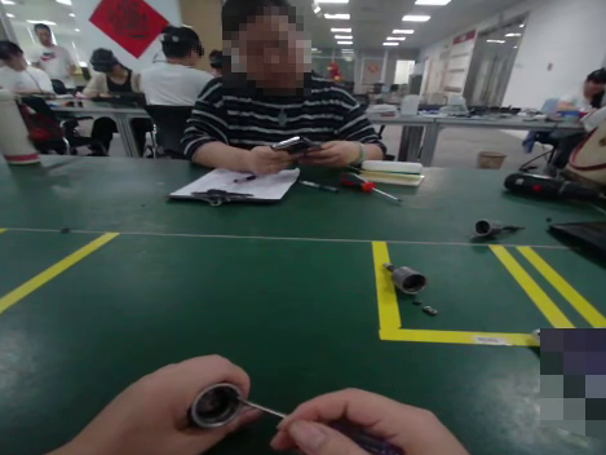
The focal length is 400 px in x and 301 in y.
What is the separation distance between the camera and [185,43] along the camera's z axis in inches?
96.27

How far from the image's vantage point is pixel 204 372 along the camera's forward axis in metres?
0.230

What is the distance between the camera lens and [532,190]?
32.78 inches

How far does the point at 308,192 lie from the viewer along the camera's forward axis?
0.837m

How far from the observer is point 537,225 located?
667 millimetres

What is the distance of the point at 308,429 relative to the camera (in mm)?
182

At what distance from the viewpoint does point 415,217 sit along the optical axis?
70.3cm

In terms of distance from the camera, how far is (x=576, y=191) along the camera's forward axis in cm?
79.1

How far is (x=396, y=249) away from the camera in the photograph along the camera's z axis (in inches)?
23.40
